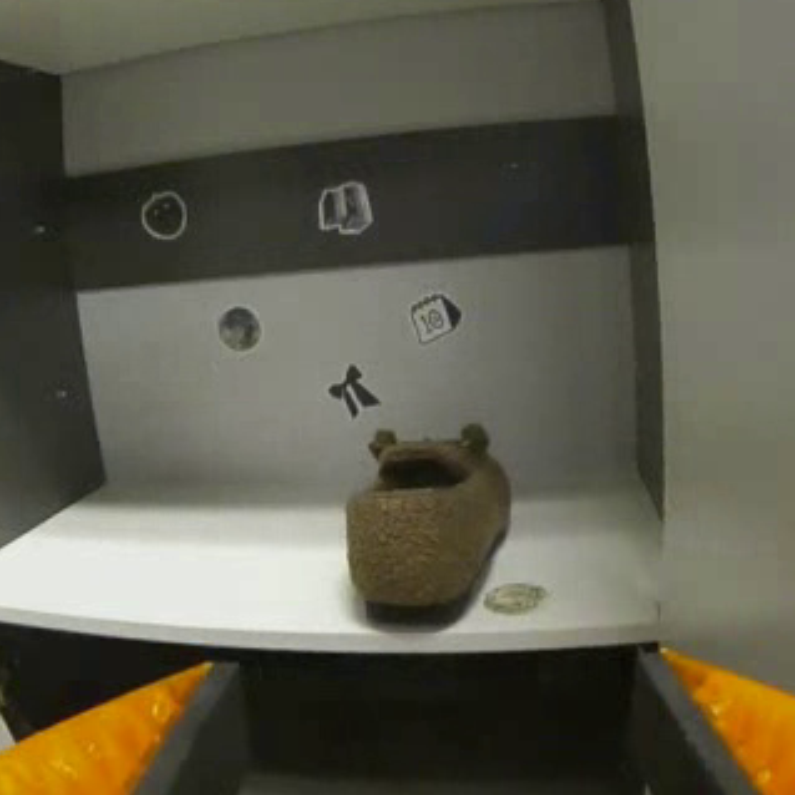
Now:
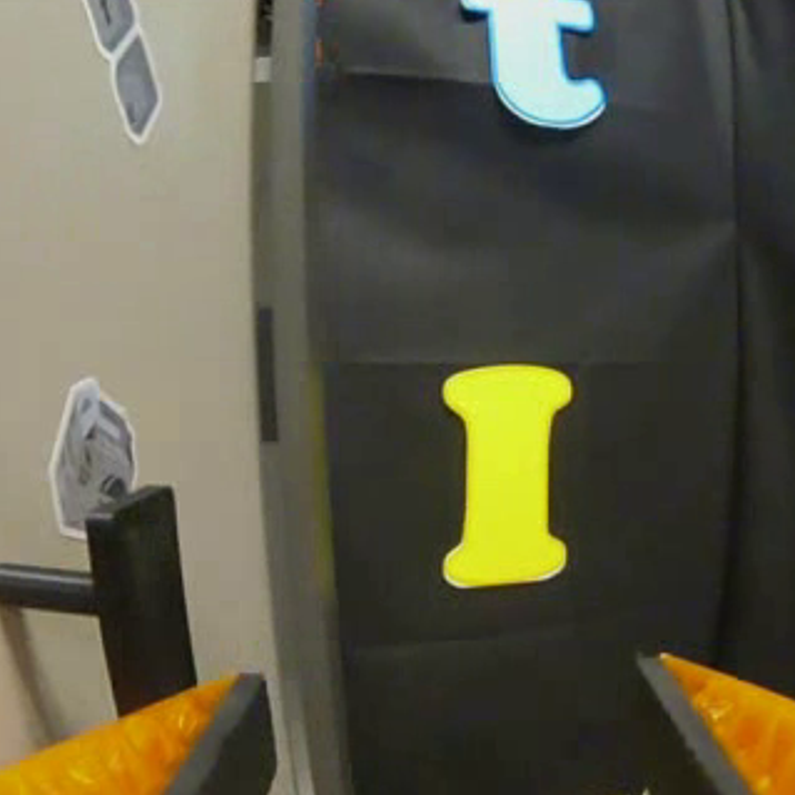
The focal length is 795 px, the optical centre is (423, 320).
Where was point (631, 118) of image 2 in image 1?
out of view
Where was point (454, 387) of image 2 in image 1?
hidden
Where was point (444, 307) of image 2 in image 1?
hidden
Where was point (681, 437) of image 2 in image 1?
out of view
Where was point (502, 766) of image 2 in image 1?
hidden
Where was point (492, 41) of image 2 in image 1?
out of view
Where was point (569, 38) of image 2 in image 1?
out of view
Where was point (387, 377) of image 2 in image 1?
hidden
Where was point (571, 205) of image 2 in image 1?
out of view
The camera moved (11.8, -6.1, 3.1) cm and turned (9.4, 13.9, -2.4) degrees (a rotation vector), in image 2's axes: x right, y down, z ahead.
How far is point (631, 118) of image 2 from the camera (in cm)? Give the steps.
In image 1: out of view, so can't triangulate
Depth by eye ≈ 105.3 cm
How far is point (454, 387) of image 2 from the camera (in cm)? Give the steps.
In image 1: hidden, so can't triangulate
Depth by eye ≈ 98.0 cm
